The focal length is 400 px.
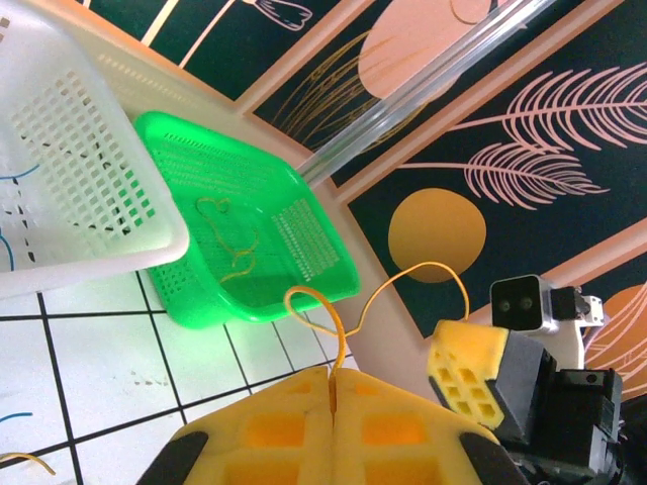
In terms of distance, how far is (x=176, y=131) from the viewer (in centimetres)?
46.3

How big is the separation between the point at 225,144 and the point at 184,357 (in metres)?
0.285

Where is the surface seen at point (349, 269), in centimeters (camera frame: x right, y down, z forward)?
(4.6, 4.1, 66.6)

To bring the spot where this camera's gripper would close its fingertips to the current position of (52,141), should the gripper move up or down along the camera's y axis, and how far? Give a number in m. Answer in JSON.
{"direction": "up", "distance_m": 0.131}

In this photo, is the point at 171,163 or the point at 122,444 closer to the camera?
the point at 122,444

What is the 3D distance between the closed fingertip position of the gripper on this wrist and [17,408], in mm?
282

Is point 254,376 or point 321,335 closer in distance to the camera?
point 254,376

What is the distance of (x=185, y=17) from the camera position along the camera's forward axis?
1.544ft

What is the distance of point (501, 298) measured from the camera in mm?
307

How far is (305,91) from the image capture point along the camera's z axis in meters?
0.668

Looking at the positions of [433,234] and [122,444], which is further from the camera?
[433,234]

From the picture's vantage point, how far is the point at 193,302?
0.388 m

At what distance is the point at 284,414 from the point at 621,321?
698 millimetres

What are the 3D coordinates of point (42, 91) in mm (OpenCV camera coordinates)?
(-260, -143, 370)

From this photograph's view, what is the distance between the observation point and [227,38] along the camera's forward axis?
0.521 meters

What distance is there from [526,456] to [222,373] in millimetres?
309

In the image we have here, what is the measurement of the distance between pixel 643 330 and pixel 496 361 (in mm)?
523

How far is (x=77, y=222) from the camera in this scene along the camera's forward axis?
36.1 cm

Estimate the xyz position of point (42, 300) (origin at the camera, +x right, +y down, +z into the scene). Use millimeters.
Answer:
(-227, 45, 322)

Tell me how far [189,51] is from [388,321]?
55.4cm

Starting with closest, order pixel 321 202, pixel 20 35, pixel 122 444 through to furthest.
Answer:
1. pixel 122 444
2. pixel 20 35
3. pixel 321 202

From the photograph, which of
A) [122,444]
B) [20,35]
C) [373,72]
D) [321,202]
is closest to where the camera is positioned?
[122,444]

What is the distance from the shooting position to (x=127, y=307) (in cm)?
38.5

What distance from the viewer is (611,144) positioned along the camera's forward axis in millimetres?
623

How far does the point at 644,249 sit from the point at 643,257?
12mm

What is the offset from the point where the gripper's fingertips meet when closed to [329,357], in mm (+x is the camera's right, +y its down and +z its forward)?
(11, 147, 550)

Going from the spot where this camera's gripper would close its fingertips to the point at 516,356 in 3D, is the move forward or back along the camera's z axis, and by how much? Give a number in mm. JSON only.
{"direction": "forward", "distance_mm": 133}
